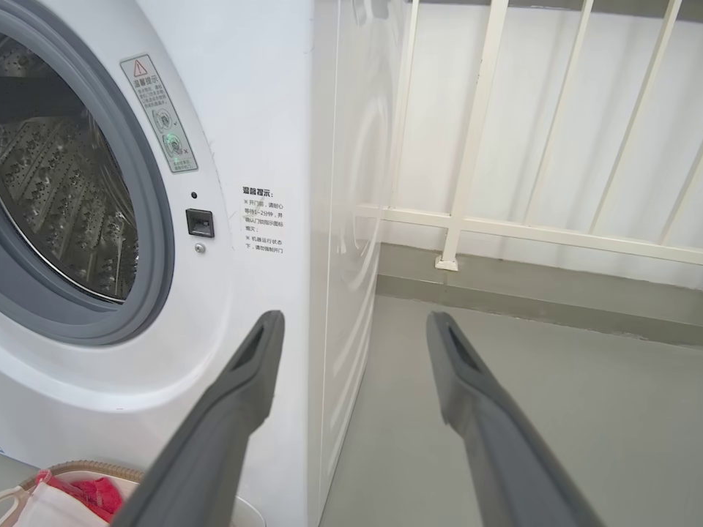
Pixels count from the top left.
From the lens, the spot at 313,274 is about 11.1 inches away.
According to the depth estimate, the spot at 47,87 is 22.5 inches from the camera.
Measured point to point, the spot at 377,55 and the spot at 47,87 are 21.8 inches apart.
